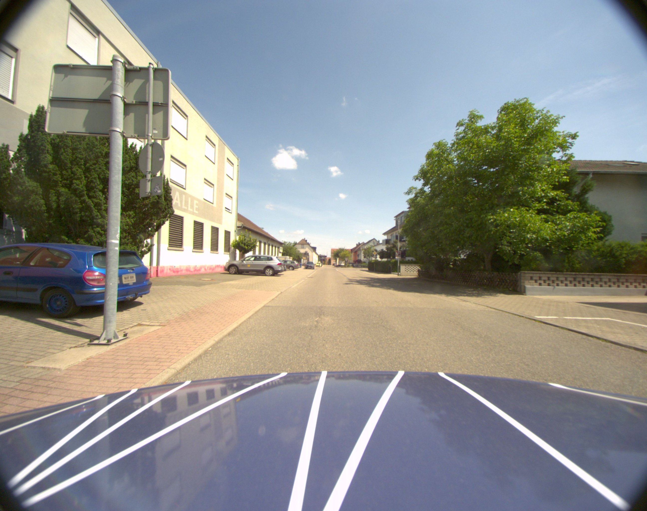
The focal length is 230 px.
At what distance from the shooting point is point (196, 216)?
16.0m

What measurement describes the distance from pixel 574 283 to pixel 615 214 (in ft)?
24.4

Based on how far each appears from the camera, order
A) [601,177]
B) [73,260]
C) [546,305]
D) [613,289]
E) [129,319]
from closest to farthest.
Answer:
[73,260], [129,319], [546,305], [613,289], [601,177]

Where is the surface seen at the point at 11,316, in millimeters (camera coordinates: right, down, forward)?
(-6602, 1221, 4787)

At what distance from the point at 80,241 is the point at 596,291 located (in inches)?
740

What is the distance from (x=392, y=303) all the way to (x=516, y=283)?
6.91 meters

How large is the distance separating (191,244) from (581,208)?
22.3 m

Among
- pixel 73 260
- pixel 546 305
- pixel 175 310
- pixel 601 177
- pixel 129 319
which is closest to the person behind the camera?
pixel 73 260

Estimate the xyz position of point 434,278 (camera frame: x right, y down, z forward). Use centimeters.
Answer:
(855, 159, 1762)

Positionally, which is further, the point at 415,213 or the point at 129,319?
the point at 415,213

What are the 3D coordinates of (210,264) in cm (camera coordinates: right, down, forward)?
(-908, 49, 1800)

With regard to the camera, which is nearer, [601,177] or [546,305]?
[546,305]

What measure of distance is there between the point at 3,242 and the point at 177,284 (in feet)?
16.5

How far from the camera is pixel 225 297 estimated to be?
8.29 m

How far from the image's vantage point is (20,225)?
5.93 m

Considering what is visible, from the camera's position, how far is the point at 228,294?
884 cm

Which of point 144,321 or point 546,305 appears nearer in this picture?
point 144,321

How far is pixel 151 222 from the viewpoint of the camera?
7.99 meters

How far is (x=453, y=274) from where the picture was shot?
1518cm

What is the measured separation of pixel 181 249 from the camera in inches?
566

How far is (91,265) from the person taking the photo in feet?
15.5

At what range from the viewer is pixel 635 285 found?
973cm

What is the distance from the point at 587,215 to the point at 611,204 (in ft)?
11.0
